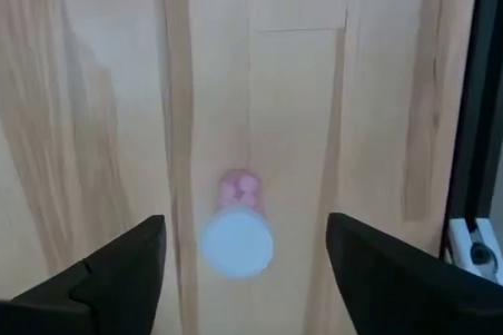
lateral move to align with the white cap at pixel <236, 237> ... Left by 0.002 meters.
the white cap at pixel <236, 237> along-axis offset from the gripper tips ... 0.016 meters.
